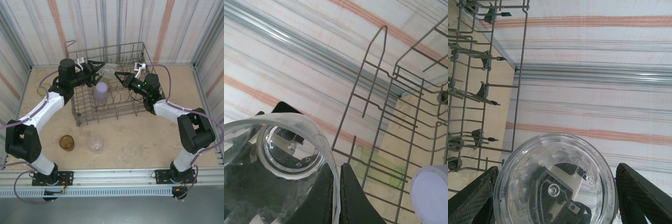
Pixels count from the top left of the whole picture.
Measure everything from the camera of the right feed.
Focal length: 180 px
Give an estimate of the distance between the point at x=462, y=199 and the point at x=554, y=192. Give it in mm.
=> 46 millimetres
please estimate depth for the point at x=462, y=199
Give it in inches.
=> 2.5 inches
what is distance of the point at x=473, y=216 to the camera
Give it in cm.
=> 7.0 centimetres
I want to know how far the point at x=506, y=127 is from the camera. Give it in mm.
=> 791 millimetres
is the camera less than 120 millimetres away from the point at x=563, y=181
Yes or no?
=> yes
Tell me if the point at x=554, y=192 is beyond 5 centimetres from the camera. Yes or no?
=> yes
